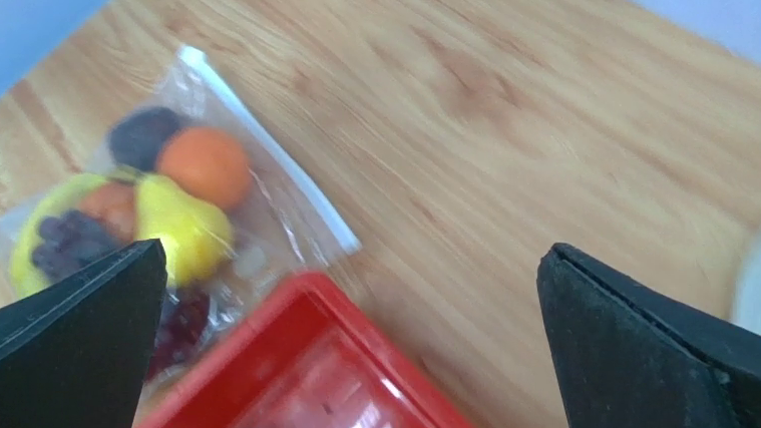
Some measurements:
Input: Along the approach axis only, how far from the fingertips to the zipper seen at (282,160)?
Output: 0.305 meters.
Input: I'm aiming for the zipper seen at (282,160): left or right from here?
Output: Left.
